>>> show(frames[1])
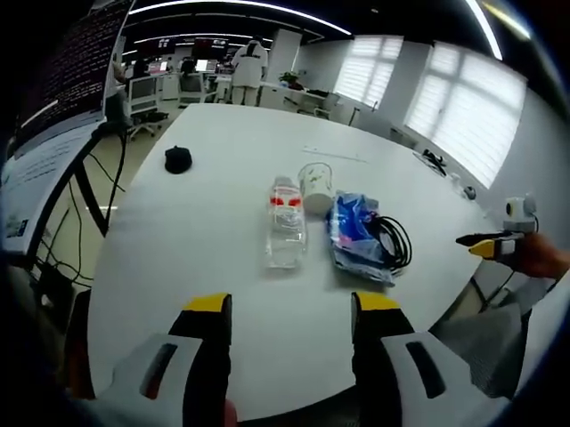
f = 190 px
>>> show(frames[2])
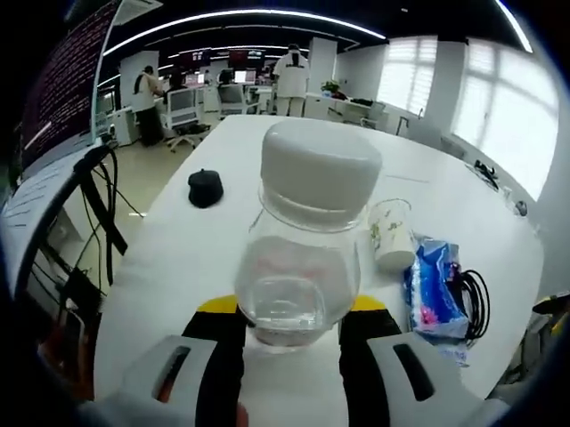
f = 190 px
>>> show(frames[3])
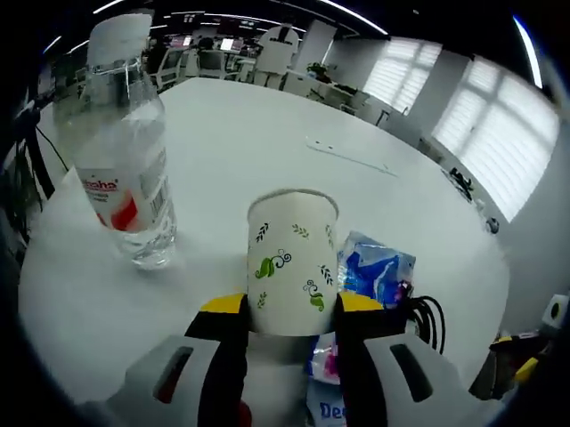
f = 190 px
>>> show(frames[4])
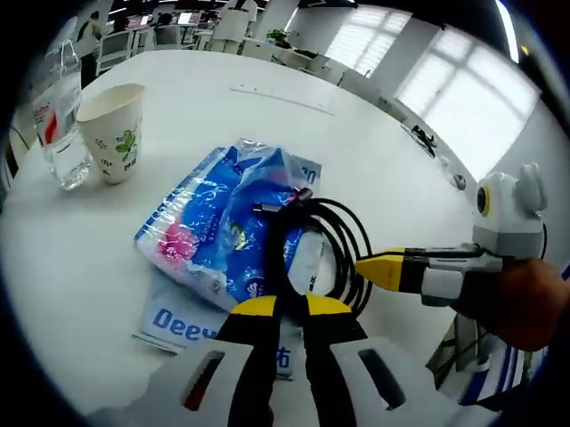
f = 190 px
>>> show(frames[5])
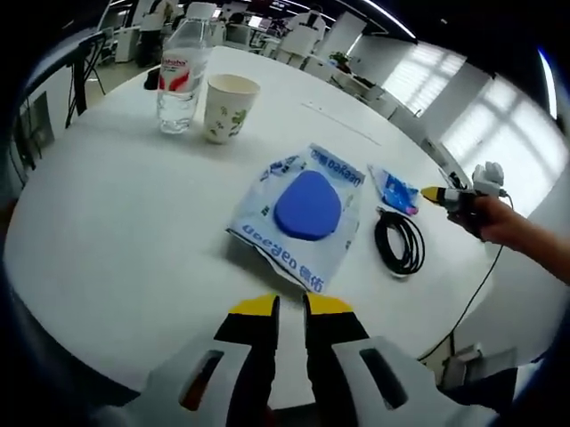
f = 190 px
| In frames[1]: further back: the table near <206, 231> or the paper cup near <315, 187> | the paper cup |
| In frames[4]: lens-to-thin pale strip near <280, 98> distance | 40 centimeters |
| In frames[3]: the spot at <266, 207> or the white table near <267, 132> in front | the spot at <266, 207> |
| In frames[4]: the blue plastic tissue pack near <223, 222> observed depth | 12 centimeters |
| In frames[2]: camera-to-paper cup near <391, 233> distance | 21 centimeters |
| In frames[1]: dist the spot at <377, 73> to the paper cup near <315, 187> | 415 centimeters |
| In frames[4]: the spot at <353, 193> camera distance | 27 centimeters |
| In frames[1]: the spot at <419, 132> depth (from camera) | 227 centimeters |
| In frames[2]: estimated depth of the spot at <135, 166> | 184 centimeters |
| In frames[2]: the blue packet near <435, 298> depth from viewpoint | 16 centimeters |
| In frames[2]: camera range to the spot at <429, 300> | 16 centimeters |
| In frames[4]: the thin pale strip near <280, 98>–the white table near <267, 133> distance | 20 centimeters |
